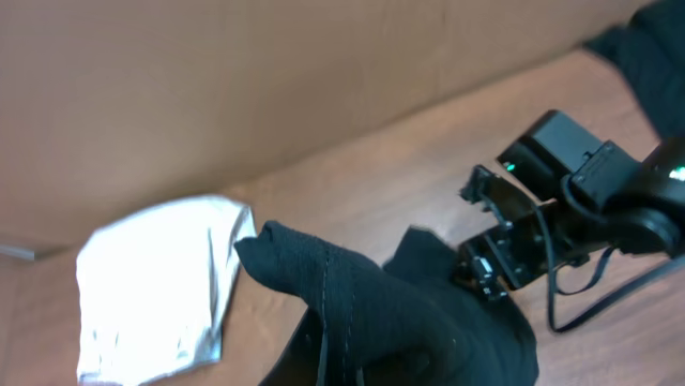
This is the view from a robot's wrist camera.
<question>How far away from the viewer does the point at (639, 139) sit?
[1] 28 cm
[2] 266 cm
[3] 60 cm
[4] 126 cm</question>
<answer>3</answer>
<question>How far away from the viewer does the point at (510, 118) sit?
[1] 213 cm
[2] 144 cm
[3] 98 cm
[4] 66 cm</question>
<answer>4</answer>
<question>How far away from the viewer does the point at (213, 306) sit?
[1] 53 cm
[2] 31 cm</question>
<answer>1</answer>
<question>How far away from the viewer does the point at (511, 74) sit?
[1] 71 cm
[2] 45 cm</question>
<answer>1</answer>
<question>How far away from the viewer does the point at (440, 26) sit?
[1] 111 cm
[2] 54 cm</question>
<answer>2</answer>
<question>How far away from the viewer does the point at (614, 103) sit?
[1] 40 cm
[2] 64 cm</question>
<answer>2</answer>
